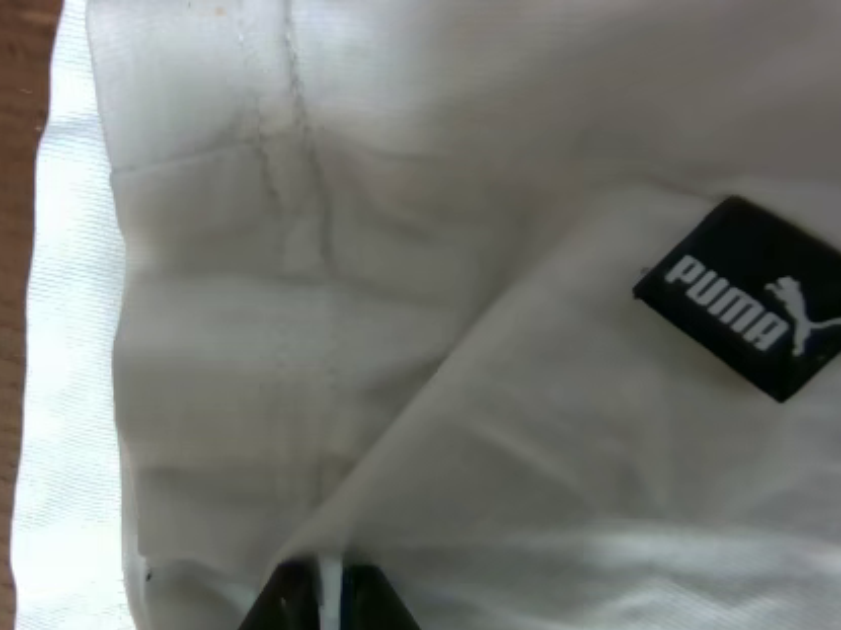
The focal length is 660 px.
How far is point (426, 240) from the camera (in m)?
0.084
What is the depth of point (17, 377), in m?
0.094
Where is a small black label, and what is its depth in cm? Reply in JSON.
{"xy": [754, 286], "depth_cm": 7.9}
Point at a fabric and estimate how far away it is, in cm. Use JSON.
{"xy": [416, 171], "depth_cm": 8.1}
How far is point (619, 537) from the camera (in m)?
0.089
